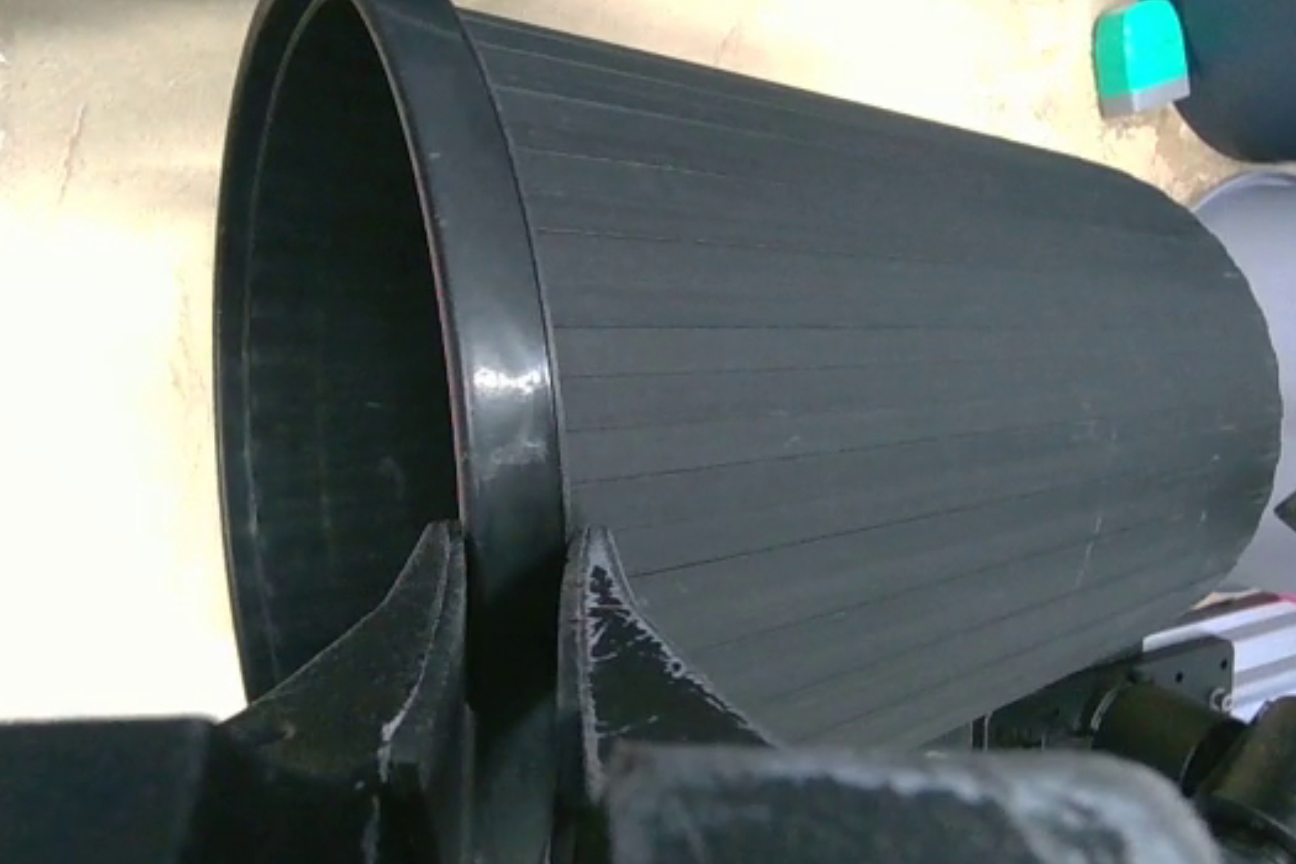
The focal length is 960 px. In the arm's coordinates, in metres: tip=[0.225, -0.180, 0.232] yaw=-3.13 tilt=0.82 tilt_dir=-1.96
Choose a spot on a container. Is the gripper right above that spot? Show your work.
Container: pixel (840, 403)
Where the gripper would land: (361, 433)
Gap right in the image ≈ 0.056 m
Gap up in the image ≈ 0.019 m
Image right, in the arm's axes = (cos(yaw), sin(yaw)) = (cos(-3.13), sin(-3.13)) = (-1.000, -0.012)
Image up, in the arm's axes = (-sin(yaw), cos(yaw)) = (0.012, -1.000)
Move = gap right * image right + gap up * image up = 0.056 * (-1.000, -0.012) + 0.019 * (0.012, -1.000) = (-0.056, -0.020) m
Target = tip + move = (0.225, -0.180) + (-0.056, -0.020) = (0.169, -0.200) m
Distance to move = sqrt((-0.056)^2 + (-0.020)^2) = 0.059 m
Lined up (within 0.02 m)? 0.059 >= 0.02, so no
